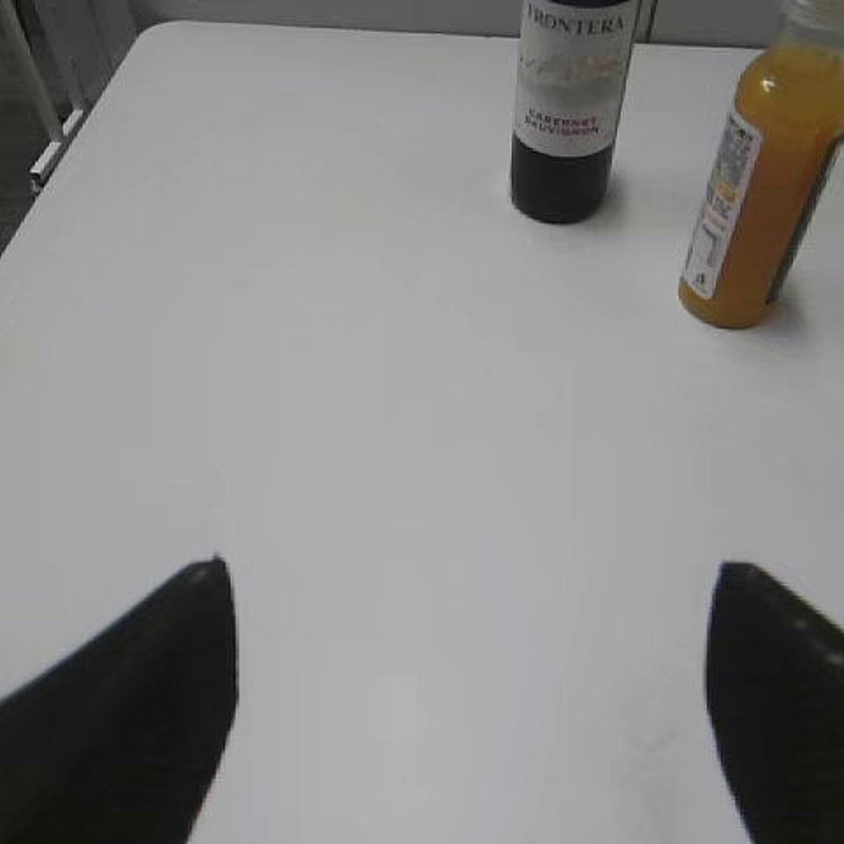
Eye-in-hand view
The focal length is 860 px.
Question: In gripper-forward terms, how far away is the dark wine bottle from the tips?
Options: 40.1 centimetres | 83.8 centimetres | 175.3 centimetres
Answer: 40.1 centimetres

Question: Would the gripper still be short of the NFC orange juice after advancing 60 centimetres in the direction it points?
Options: Yes | No
Answer: No

Question: Before grasping the dark wine bottle, what lateral and vertical alignment move is needed?
Options: 6.4 centimetres left / 5.6 centimetres down | 6.4 centimetres right / 5.6 centimetres up | 6.4 centimetres right / 5.6 centimetres down | 6.4 centimetres left / 5.6 centimetres up
Answer: 6.4 centimetres right / 5.6 centimetres up

Question: how far up or down should you move the gripper, in its own frame, to line up on the NFC orange juice?
Options: 2.8 centimetres down | 2.8 centimetres up
Answer: 2.8 centimetres up

Question: From the wrist camera, does the NFC orange juice show up left or right of the gripper?
Options: right | left
Answer: right

